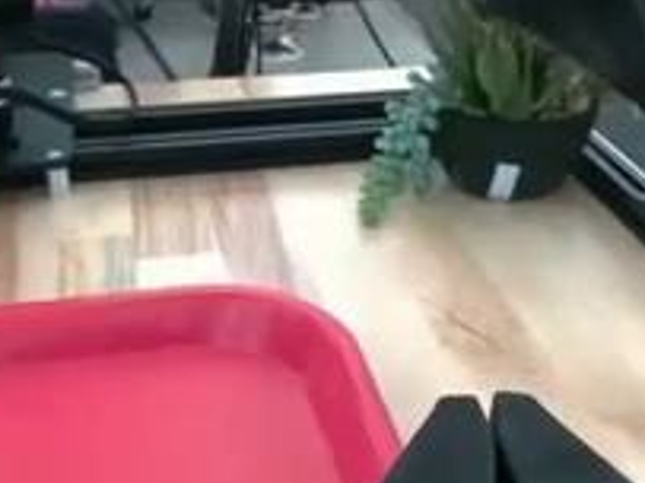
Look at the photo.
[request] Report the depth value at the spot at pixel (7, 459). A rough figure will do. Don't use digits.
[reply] Three hundred eighty-one millimetres
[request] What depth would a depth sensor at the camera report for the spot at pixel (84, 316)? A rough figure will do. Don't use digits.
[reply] Four hundred forty-two millimetres
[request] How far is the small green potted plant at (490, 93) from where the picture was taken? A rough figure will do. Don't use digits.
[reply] Five hundred sixty-two millimetres
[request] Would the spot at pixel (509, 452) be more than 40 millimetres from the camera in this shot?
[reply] Yes
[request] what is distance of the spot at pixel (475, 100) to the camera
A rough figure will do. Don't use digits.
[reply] Five hundred sixty-eight millimetres
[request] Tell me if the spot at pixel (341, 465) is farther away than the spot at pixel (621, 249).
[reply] No
